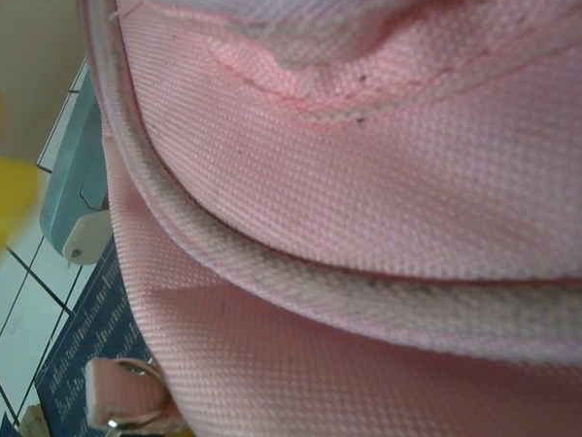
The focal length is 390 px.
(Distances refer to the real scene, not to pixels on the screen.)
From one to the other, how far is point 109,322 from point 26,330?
152 millimetres

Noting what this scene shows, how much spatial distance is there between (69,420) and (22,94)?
402 mm

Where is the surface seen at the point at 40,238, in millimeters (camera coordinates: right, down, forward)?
(-260, 21, 390)

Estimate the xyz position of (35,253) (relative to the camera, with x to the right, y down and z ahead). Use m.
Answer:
(-0.262, 0.036, 0.386)

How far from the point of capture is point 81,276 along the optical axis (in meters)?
0.322

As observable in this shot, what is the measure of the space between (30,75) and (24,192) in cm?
47.8

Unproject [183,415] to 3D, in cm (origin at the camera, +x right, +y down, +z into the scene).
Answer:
(-1.7, 3.1, 6.0)

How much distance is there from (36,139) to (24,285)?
20.0 centimetres

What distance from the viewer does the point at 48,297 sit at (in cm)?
34.4

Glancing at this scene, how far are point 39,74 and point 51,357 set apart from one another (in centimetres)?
36.3

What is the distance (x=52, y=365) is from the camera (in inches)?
11.41

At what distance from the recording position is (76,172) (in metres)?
0.268

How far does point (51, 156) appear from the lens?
441mm

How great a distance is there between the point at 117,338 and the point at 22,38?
1.382 feet

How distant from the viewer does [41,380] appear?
0.961ft

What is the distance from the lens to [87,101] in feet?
0.893

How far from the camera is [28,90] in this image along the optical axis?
1.537 feet

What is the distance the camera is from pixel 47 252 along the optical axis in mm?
373
